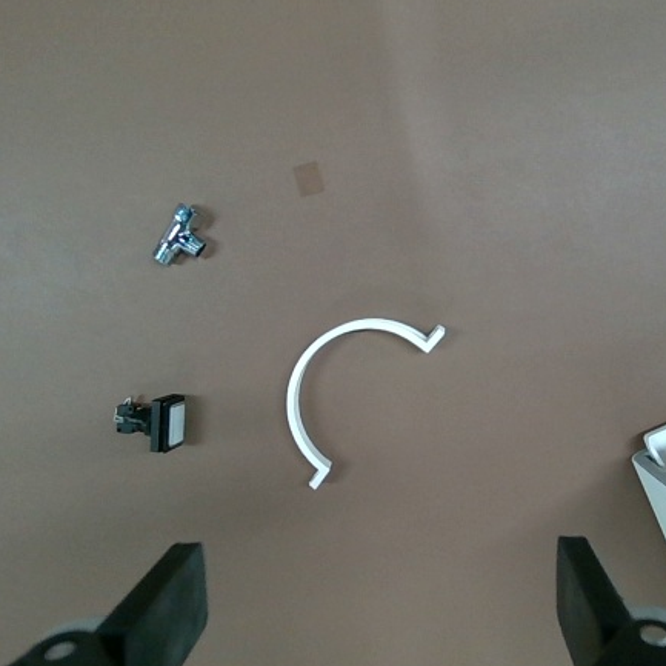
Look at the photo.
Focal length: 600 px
**Forward distance along the gripper's pointing direction, fingertips to the curved white strip at column 374, row 323 (cm)? Leave out the unit.**
41.5

**What planar move lines the claw up with the curved white strip at column 374, row 323, no forward motion (cm)?**
3.6 to the left, then 2.9 up

